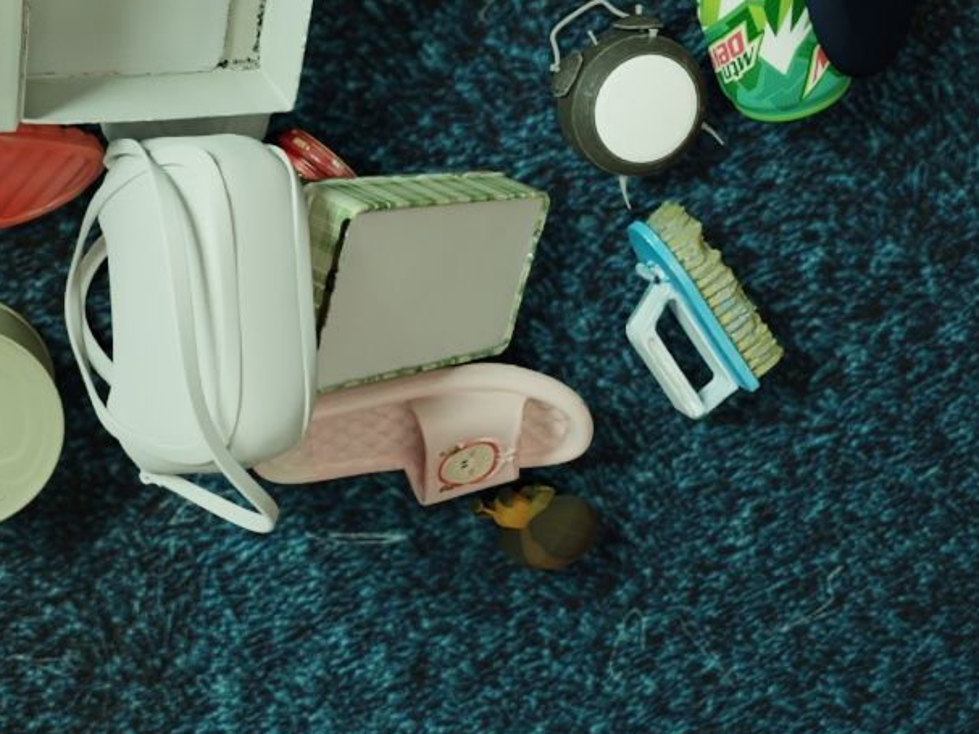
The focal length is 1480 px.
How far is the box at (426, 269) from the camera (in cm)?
87.0
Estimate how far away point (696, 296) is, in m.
0.940
